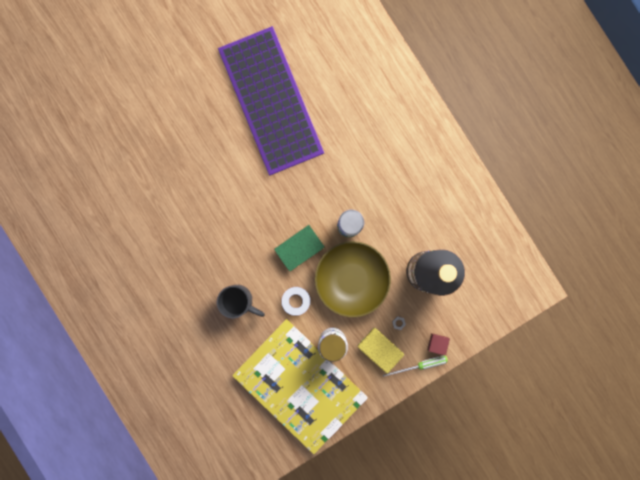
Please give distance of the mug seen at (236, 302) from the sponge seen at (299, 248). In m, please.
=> 0.18 m
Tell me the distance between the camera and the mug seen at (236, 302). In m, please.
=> 1.75 m
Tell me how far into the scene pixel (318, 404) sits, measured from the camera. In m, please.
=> 1.72 m
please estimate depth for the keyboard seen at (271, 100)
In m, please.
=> 1.75 m
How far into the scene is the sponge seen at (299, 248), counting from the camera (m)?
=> 1.73 m
